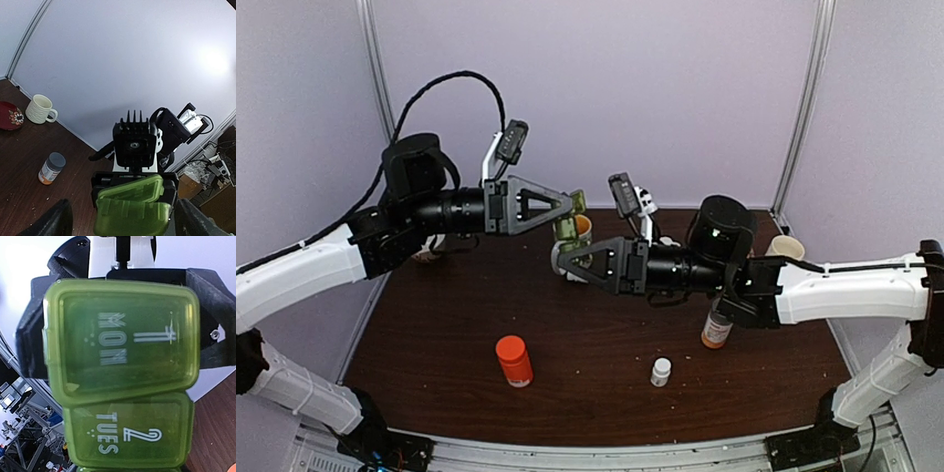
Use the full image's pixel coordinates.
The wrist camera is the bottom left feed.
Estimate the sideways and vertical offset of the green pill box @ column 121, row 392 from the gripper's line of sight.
left 0.3 centimeters, up 5.4 centimeters
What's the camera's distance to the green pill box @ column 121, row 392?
6.0 centimeters
